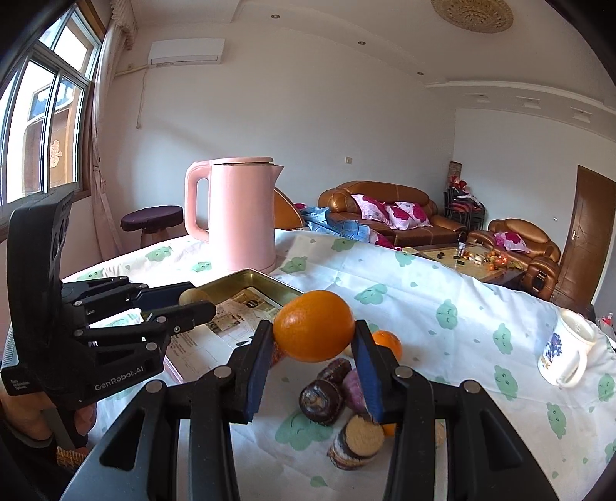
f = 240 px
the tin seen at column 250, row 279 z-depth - 1.3ft.
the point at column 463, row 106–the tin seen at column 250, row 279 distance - 16.8ft.
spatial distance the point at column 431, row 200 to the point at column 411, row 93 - 6.3ft.
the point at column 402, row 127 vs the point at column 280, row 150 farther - The point at column 402, row 127.
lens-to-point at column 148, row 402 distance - 0.2ft.
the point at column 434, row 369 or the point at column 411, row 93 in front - The point at column 434, row 369.
